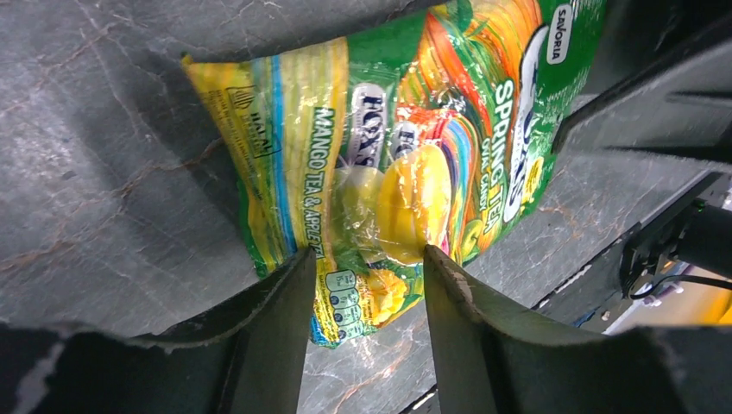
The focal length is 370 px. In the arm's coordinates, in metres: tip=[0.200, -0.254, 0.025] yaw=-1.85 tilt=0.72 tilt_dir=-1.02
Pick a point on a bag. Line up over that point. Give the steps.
Bag: pixel (388, 124)
Spot straight below the gripper: (367, 254)
Offset right in the image ≈ -0.002 m
Offset up in the image ≈ 0.054 m
Image right, in the arm's axes = (cos(yaw), sin(yaw)) = (cos(-1.85), sin(-1.85)) = (-0.276, -0.961)
Image up, in the arm's axes = (-sin(yaw), cos(yaw)) = (0.961, -0.276)
Move = offset right × image right + offset up × image up = -0.002 × (-0.276, -0.961) + 0.054 × (0.961, -0.276) = (0.052, -0.013) m
New position = tip + move = (0.200, -0.254) + (0.052, -0.013) = (0.252, -0.267) m
Distance to move = √(0.052² + (-0.013)²) = 0.054 m
Lined up before the move (within 0.02 m)? 0.054 ≥ 0.02, so no
